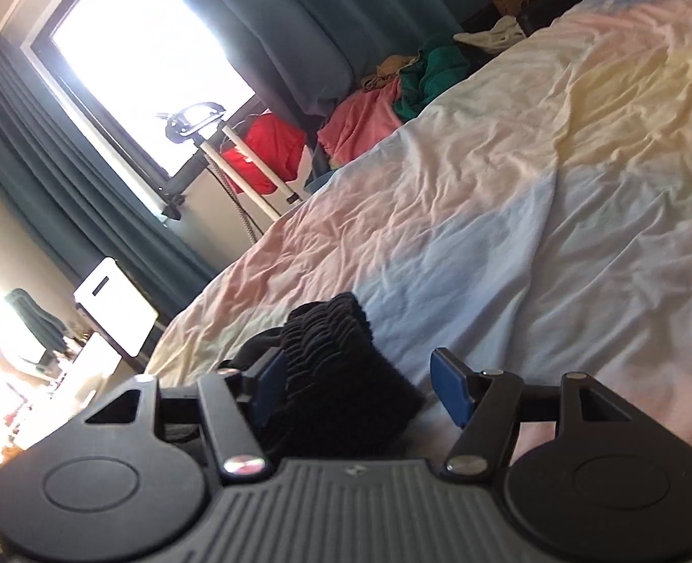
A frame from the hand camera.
Roughly how far is the spot at 171,74 from the spot at 461,143 in the actual scene? Tell me briefly.
approx 166.8 cm
Estimate depth: the spot at 468,83. Tell me briefly.
Estimated at 64.4 cm.
how far away is the spot at 501,218 from the camera in this shot
Tell me briefly.
35.0 cm from the camera.
Is distance camera to the spot at 461,143 smaller than 30 cm? (Y/N)
N.
I'd like the distance from the camera to the spot at 342,518. Tell me briefly.
Approximately 4.7 cm.
